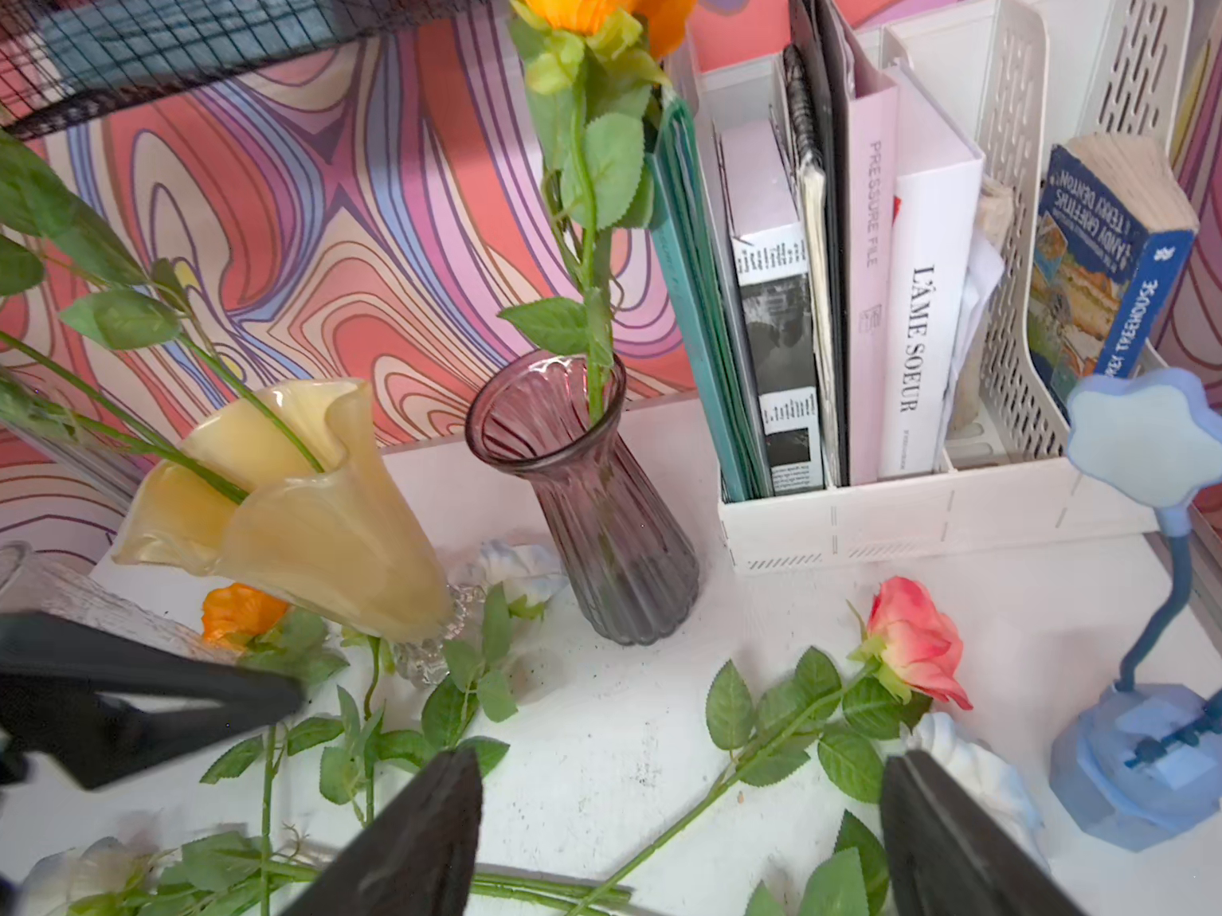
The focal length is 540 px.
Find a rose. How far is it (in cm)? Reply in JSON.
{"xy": [910, 639], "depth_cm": 34.6}
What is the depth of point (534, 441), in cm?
34.6
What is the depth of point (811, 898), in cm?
28.1
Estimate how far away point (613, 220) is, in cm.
23.6
